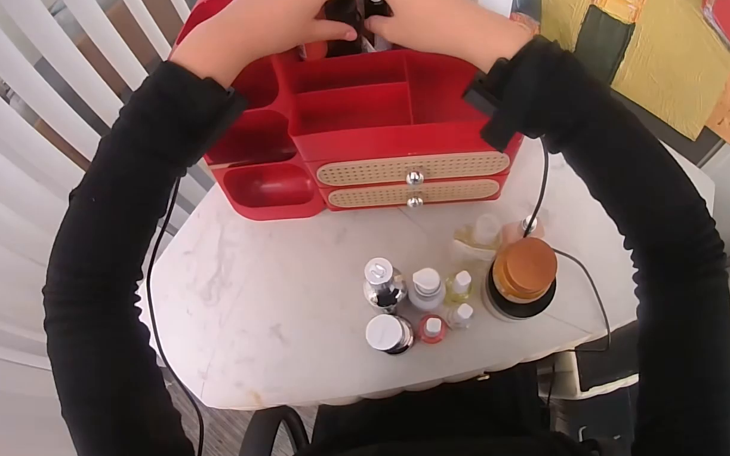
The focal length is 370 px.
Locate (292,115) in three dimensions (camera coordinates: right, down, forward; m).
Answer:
(-0.068, -0.105, 0.326)

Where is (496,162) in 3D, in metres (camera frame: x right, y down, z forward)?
(0.134, -0.066, 0.352)

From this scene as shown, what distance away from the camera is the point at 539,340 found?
0.397 m

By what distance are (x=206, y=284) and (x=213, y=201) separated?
124 mm

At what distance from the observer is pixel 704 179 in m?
0.417

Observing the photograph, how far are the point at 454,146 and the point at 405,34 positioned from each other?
129 millimetres

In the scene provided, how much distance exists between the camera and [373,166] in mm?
364

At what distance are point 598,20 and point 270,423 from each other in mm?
972

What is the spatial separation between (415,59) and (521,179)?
0.211 meters

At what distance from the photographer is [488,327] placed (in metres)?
0.391

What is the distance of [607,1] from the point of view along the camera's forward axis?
20.81 inches

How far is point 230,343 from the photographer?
43.2 centimetres

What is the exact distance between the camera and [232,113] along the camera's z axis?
25.9cm

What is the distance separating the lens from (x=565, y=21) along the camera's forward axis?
60.9cm

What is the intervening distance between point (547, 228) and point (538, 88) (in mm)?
281

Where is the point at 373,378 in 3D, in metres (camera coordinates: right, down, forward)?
(0.010, 0.177, 0.403)

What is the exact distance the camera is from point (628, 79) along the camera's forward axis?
0.594m

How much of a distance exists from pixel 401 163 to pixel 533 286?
0.579 feet
